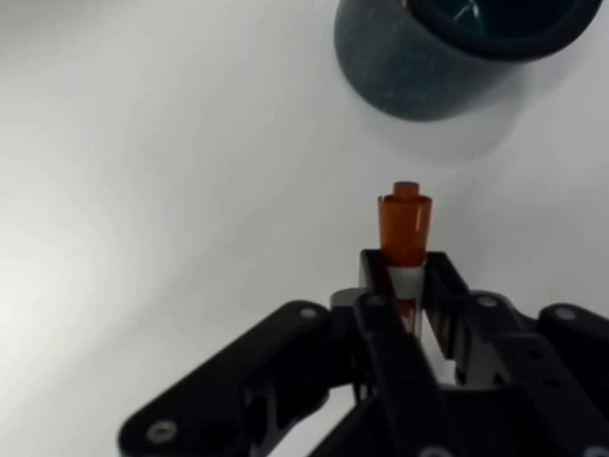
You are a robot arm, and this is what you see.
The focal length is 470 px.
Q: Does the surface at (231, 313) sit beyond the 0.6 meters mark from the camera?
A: No.
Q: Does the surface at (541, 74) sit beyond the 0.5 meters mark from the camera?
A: No.
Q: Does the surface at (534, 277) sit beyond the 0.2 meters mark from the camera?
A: Yes.
